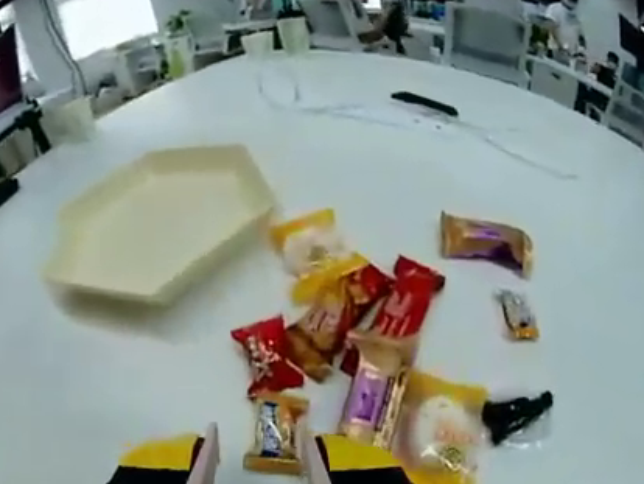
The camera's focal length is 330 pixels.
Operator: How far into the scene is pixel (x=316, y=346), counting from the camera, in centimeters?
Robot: About 17 centimeters
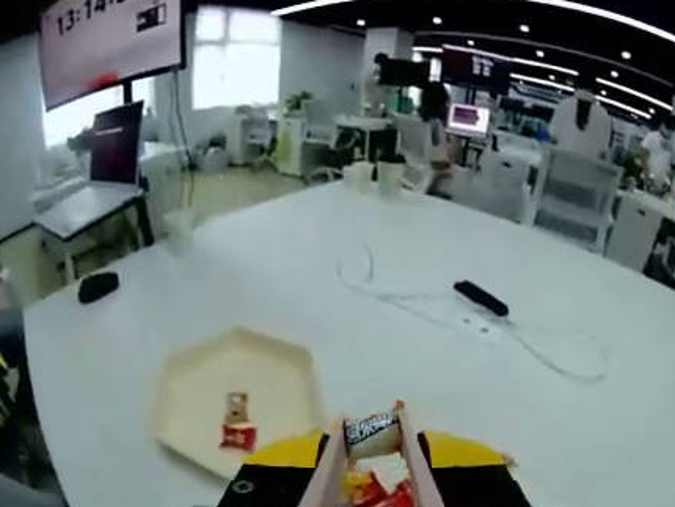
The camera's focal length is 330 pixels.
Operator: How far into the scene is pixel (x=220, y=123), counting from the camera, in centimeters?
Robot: About 464 centimeters
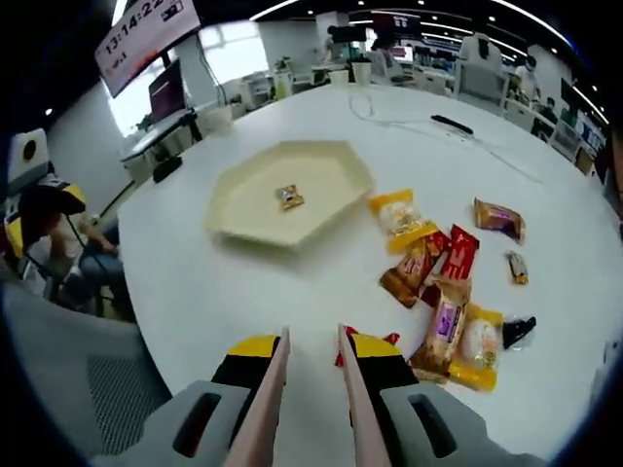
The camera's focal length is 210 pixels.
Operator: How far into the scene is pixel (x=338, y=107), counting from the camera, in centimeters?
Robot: About 51 centimeters
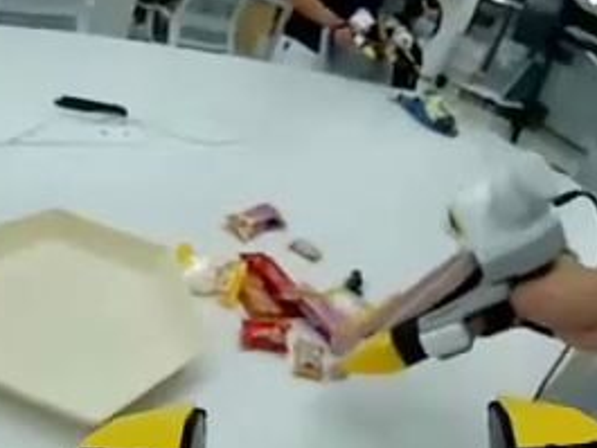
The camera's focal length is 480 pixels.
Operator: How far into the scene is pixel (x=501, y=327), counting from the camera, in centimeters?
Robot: About 31 centimeters
